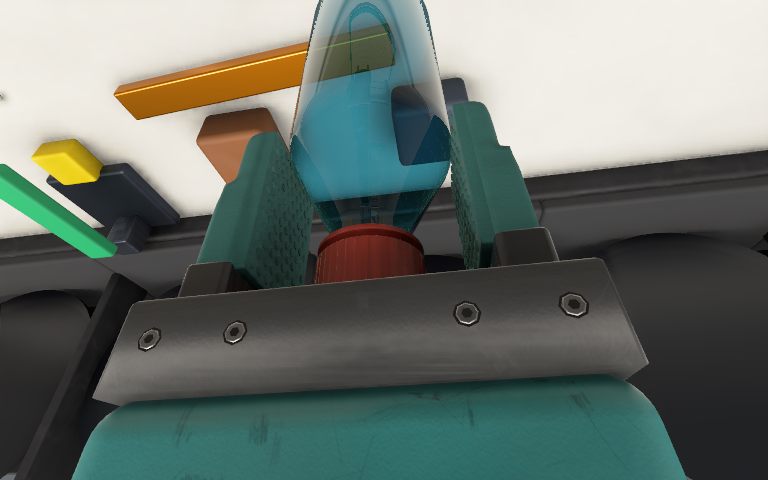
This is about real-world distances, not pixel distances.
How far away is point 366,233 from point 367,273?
1.3 centimetres

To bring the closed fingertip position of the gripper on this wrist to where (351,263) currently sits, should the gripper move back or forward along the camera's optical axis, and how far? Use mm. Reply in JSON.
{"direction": "back", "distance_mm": 44}

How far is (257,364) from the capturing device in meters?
0.064

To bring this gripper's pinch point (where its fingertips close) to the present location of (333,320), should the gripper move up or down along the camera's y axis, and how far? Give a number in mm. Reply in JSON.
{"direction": "down", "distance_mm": 43}

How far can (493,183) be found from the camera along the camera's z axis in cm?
8.7

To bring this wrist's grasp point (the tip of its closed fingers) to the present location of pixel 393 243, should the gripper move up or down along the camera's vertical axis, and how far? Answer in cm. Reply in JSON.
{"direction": "down", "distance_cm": 2.9}

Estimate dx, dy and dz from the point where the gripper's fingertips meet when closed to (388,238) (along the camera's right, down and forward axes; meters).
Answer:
(0.005, 0.027, -0.040)

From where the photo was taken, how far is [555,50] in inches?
14.35

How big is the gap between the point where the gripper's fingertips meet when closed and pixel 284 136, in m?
0.358

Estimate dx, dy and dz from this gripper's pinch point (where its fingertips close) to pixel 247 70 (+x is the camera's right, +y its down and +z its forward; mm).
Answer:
(-133, -142, 232)

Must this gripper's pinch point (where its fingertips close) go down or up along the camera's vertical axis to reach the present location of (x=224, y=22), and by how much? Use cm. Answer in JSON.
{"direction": "up", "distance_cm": 17.7}

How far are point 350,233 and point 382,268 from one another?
1.4cm

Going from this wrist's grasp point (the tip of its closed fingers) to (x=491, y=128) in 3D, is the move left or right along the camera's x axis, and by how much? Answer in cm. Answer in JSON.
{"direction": "right", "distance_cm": 3.4}

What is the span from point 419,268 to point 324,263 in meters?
0.024

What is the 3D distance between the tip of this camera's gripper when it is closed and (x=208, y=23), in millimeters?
320

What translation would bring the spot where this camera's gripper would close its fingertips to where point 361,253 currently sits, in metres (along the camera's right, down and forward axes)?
(-0.001, 0.031, -0.043)

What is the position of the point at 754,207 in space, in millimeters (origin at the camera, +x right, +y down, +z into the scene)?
(490, -43, 476)

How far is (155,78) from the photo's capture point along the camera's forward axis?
0.379m

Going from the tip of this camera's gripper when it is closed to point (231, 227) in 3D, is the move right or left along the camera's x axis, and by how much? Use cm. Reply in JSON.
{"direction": "left", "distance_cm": 3.5}

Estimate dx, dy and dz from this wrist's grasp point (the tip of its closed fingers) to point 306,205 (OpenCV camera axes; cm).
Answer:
(-2.5, 1.5, 0.6)
